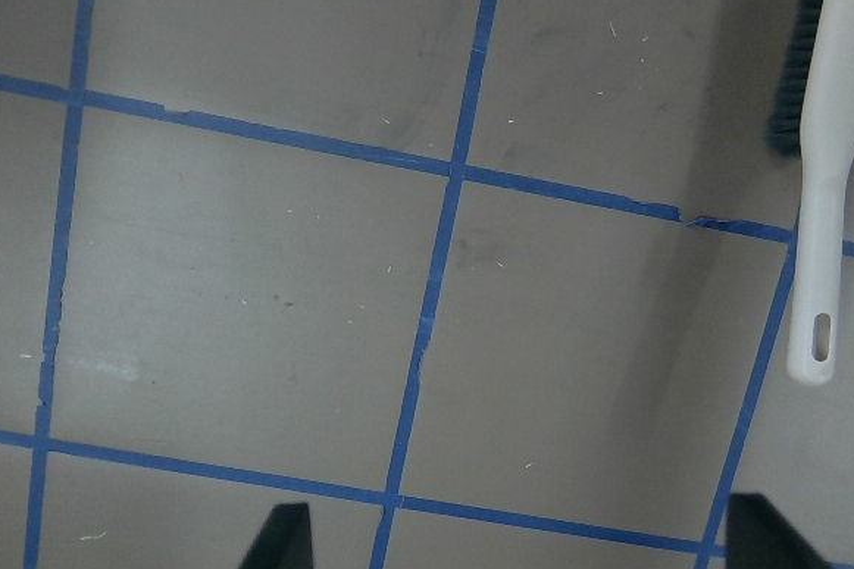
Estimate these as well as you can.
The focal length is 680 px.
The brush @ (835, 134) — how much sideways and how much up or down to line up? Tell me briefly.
Just 203 mm right and 111 mm up.
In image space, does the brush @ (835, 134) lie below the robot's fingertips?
No.
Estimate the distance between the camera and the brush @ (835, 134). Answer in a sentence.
The depth is 397 mm.
